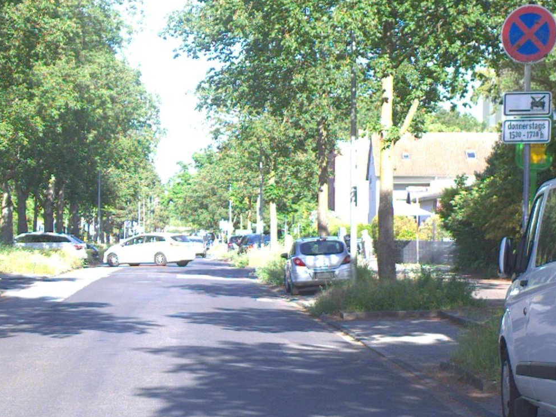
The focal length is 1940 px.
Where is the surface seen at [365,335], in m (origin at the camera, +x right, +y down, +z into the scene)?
(1.41, 2.03, 31.15)

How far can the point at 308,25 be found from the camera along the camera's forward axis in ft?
121

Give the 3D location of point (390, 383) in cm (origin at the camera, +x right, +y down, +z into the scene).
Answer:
(119, 186, 2072)

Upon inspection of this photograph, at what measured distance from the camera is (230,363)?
2315 centimetres

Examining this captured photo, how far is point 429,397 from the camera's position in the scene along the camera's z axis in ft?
64.9

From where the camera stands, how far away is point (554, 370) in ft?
45.4

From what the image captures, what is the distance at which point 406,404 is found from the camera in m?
18.5

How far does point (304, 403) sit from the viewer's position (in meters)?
17.9

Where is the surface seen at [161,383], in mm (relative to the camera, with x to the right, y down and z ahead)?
(-1166, 1752, 19379)

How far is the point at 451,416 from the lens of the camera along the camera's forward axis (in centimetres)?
1776

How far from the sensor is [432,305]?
35604mm

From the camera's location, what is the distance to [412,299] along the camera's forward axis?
118 feet

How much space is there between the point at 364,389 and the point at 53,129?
53.7 m

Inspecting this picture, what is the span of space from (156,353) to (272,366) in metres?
1.77
